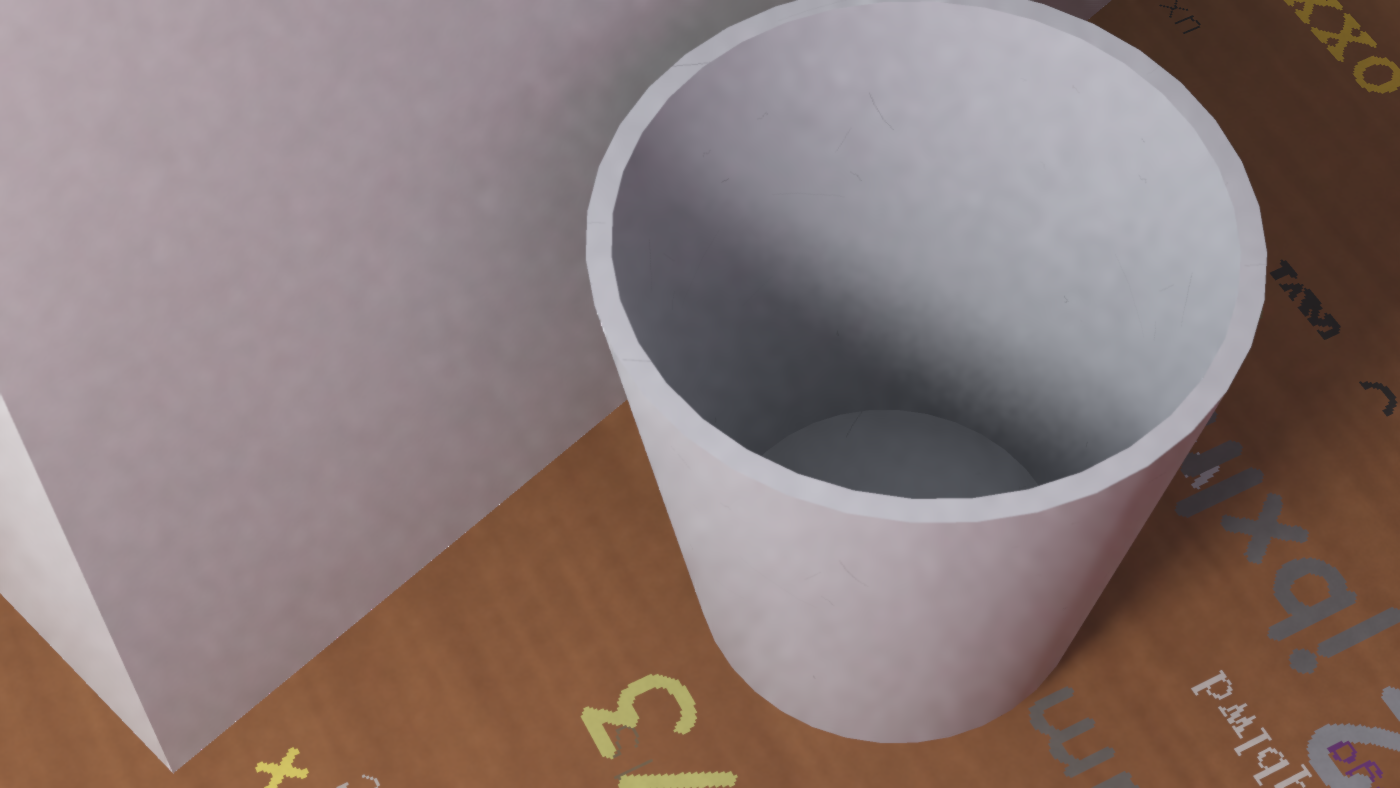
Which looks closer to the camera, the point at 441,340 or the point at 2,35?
the point at 2,35

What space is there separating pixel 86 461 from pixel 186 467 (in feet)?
0.06

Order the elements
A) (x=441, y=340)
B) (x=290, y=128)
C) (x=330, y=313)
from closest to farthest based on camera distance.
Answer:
(x=290, y=128), (x=330, y=313), (x=441, y=340)

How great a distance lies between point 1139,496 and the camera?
10.79 inches

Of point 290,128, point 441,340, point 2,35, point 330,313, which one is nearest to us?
point 2,35

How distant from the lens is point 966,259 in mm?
332

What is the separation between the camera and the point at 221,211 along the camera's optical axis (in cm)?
26.2

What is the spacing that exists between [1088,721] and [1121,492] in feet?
0.25

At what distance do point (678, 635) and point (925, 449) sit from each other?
46mm

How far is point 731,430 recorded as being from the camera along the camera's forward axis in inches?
13.46

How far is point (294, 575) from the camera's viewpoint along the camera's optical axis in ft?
1.06

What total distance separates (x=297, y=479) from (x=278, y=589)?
21 mm

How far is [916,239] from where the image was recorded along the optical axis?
33.2 cm

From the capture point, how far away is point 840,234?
0.33m

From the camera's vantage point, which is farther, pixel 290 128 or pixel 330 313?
pixel 330 313

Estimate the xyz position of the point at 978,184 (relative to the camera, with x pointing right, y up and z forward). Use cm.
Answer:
(3.7, 2.8, 32.2)

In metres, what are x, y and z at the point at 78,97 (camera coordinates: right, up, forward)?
(-0.061, 0.029, 0.234)

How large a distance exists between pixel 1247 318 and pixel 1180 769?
0.08 m

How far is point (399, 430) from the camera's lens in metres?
0.32

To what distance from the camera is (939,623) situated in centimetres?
28.8

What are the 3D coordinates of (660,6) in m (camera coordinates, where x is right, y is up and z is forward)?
(-0.005, 0.049, 0.303)

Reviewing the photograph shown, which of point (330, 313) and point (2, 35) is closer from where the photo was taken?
point (2, 35)

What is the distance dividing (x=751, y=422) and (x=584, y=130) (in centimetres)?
5.8
